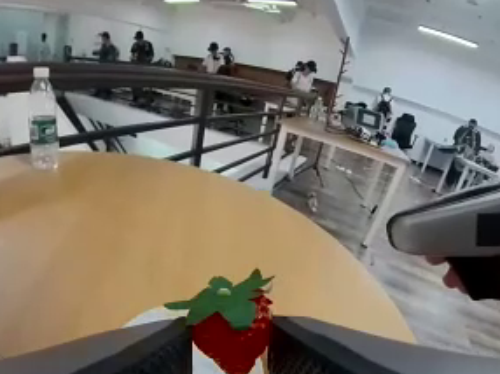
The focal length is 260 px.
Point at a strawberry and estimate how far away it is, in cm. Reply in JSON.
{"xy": [229, 317], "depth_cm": 9.7}
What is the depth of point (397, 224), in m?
0.148
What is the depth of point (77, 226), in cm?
40.5
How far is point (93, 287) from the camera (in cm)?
30.3
